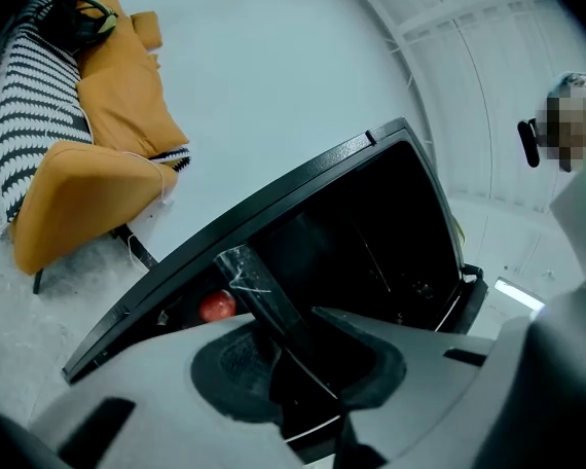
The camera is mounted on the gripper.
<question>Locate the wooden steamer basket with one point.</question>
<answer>There isn't a wooden steamer basket in this view.</answer>
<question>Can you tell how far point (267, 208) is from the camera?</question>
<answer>About 14.6cm.</answer>
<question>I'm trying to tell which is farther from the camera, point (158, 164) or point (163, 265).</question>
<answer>I think point (158, 164).</answer>
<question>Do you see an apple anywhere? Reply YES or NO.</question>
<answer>YES</answer>
